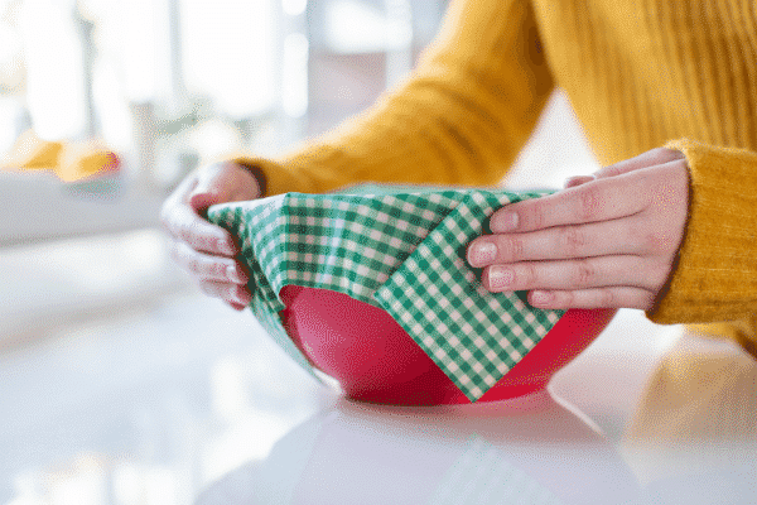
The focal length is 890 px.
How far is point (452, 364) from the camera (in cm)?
60.8
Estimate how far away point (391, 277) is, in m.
0.593
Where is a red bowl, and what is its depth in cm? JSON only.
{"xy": [404, 361], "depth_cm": 64.4}
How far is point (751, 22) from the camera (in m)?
0.857
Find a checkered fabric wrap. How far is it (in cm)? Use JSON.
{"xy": [393, 270], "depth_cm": 60.0}
